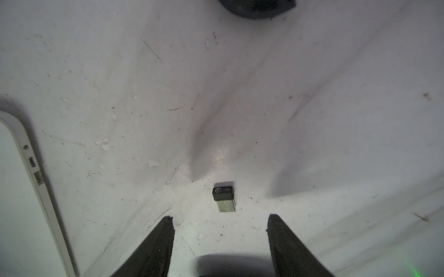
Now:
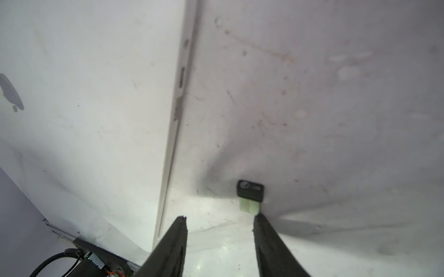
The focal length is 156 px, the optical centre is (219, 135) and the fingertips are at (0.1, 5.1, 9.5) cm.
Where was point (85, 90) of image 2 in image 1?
out of view
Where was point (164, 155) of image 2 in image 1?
[43, 214]
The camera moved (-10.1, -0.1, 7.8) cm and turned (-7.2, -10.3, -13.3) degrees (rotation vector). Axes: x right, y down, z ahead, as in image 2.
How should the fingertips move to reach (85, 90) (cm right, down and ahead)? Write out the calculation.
Match in image 1: out of view, so can't triangulate
Depth: about 8.5 cm
Right of the camera: about -7.3 cm
Down from the camera: about -2.3 cm
From the fingertips = (right, down, depth) - fingertips = (-7.3, -2.3, 8.5) - (0.1, 5.1, 9.5) = (-7.4, -7.4, -1.0) cm
Between the fingers? no
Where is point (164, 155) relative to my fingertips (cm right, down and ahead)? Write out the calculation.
Match in image 1: (43, 214)
Lens distortion: small
Corrected for the turn = (43, 214) rotated by (7.2, 10.3, 13.3) degrees = (93, 150)
Parallax in x = 93 - 164 = -71 px
Pixels from centre = 93 - 219 = -126 px
Depth = (focal length * move right - pixels from centre * move ahead) / parallax = (156 * (-10.1) - (-126) * 7.8) / (-71) = (-1575.6 - (-982.8)) / (-71) = -592.8 / (-71) = 8.3 cm
Right of the camera = (x - centre x) * depth / focal length = (164 - 219) * 8.3 / 156 = -2.9 cm
Down from the camera = (y - centre y) * depth / focal length = (155 - 135) * 8.3 / 156 = 1.1 cm
From the fingertips = (right, down, depth) - fingertips = (-2.9, 1.1, 8.3) - (0.1, 5.1, 9.5) = (-3.0, -4.0, -1.2) cm
Between the fingers? no
